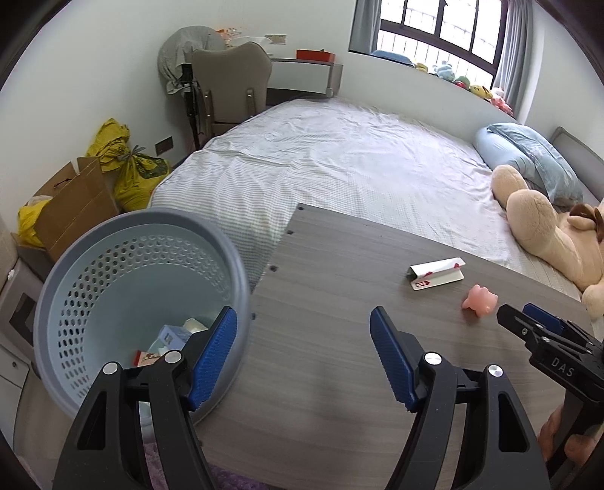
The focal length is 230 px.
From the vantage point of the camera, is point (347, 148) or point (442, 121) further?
point (442, 121)

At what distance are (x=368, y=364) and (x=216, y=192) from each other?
43.4cm

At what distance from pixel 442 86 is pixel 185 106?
1.718m

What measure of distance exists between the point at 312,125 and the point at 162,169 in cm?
80.8

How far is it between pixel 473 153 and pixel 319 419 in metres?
1.591

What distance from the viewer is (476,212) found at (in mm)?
553

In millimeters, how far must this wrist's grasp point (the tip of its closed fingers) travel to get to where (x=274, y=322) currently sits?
76

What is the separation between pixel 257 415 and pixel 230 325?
0.096 m

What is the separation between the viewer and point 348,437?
13.6cm

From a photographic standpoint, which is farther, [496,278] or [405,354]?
[496,278]

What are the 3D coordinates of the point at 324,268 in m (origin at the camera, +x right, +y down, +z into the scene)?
(0.022, 0.012, 0.244)

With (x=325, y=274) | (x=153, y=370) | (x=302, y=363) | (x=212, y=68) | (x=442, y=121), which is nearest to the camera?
(x=153, y=370)

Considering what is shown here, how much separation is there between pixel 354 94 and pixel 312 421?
1791mm

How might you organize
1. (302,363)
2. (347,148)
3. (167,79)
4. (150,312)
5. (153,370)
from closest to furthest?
(153,370) → (302,363) → (150,312) → (347,148) → (167,79)

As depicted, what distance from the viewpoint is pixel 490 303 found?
184mm

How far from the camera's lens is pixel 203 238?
0.248 meters

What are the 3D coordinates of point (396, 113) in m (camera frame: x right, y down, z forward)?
(0.629, -0.968, 1.252)

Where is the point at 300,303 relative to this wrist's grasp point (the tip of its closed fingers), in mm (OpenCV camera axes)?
(-2, 8, 84)

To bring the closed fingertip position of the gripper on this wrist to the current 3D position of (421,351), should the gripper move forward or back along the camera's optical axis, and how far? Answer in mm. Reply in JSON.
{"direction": "back", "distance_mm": 53}

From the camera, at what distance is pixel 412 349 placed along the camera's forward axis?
0.079 meters

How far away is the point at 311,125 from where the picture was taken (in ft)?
2.703

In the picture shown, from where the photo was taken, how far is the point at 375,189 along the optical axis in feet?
1.738

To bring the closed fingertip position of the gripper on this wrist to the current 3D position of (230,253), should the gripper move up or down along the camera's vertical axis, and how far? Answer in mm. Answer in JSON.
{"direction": "up", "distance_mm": 38}

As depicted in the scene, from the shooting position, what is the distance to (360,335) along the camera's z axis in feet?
0.646

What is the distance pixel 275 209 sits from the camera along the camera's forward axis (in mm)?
444

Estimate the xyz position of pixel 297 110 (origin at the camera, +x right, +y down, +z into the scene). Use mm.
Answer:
(-26, -708, 957)

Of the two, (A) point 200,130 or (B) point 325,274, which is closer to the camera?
(B) point 325,274
